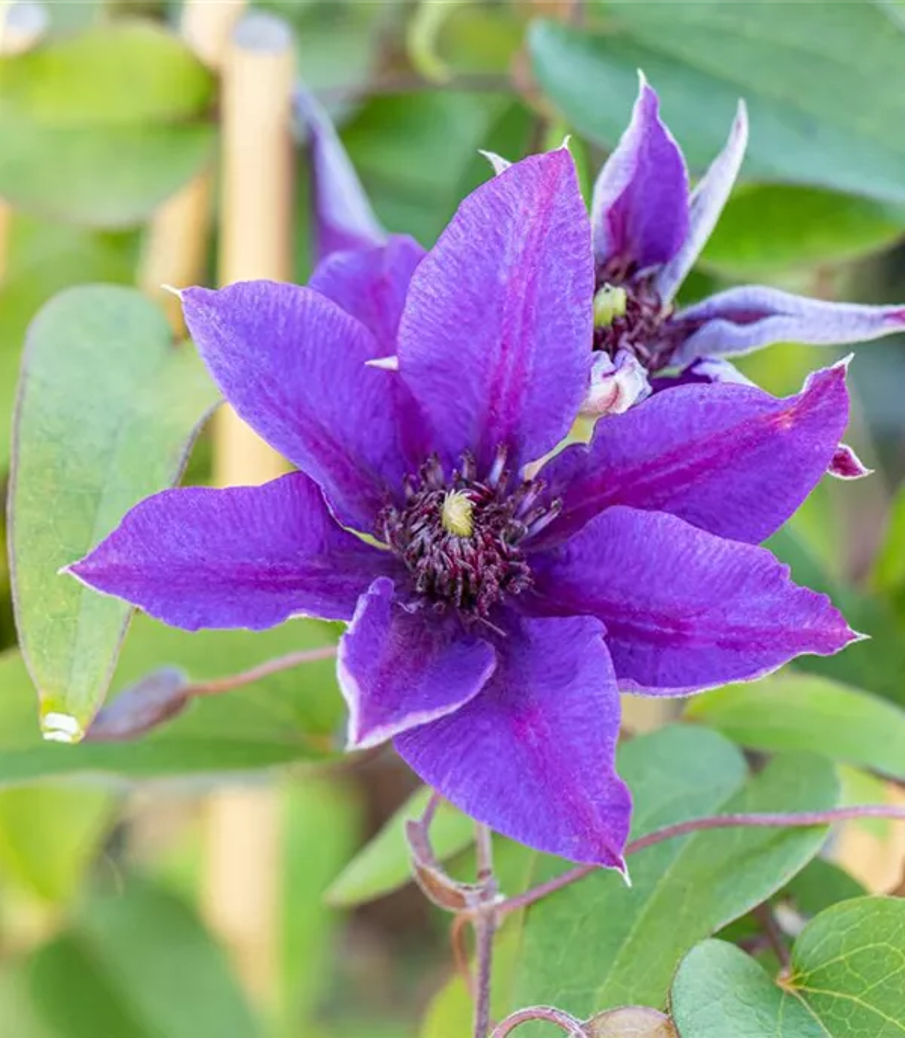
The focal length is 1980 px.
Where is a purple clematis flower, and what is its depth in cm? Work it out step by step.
Position in the image: (481, 519)
Opposite edges: (186, 314), (831, 652)
Size in the image = √((831 − 186)² + (652 − 314)²) = 728 px
Physical size ≈ 11.2 cm
Depth = focal length × physical size / size in the image = 1980 × 11.2 / 728 = 30.5 cm
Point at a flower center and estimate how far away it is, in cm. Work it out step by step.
Position in the image: (466, 534)
Opposite edges: (412, 581), (540, 480)
Size in the image = √((540 − 412)² + (581 − 480)²) = 163 px
Physical size ≈ 2.7 cm
Depth = focal length × physical size / size in the image = 1980 × 2.7 / 163 = 32.8 cm
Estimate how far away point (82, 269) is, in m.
0.511
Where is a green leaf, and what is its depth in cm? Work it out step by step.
Position in the image: (91, 476)
Opposite edges: (50, 733), (122, 290)
Size in the image = √((122 − 50)² + (733 − 290)²) = 449 px
Physical size ≈ 7.9 cm
Depth = focal length × physical size / size in the image = 1980 × 7.9 / 449 = 34.8 cm
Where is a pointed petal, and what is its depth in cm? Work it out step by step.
Position in the image: (506, 316)
Opposite edges: (478, 460), (536, 156)
Size in the image = √((536 − 478)² + (460 − 156)²) = 309 px
Physical size ≈ 4.8 cm
Depth = focal length × physical size / size in the image = 1980 × 4.8 / 309 = 30.8 cm
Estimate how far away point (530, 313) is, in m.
0.307
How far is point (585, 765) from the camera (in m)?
0.282
